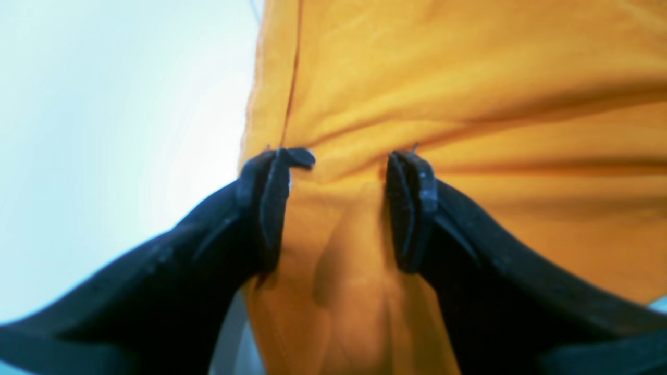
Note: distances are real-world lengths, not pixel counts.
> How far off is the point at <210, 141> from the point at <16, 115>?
5.8 cm
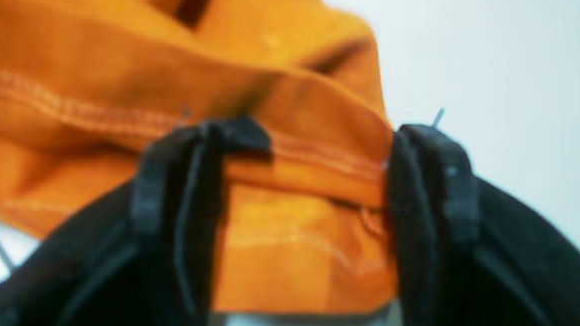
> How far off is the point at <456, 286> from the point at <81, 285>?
5.2 cm
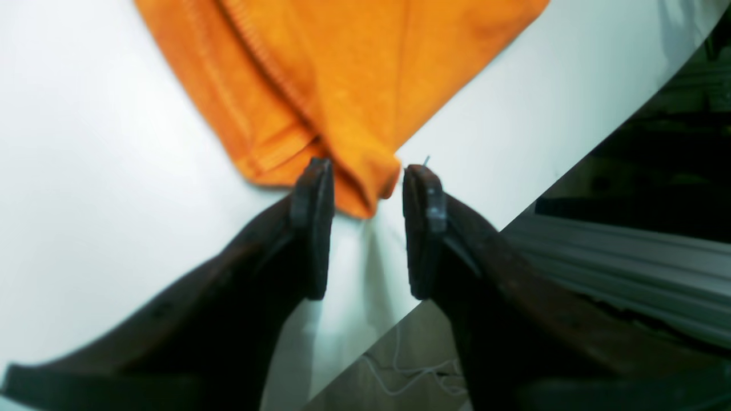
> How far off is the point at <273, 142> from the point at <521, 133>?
16.7 cm
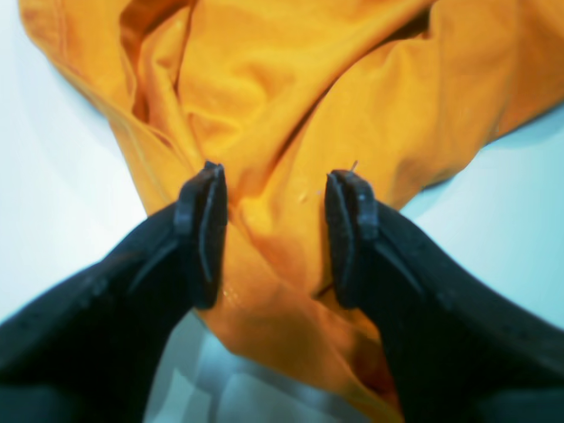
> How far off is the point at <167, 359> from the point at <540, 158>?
23.6 cm
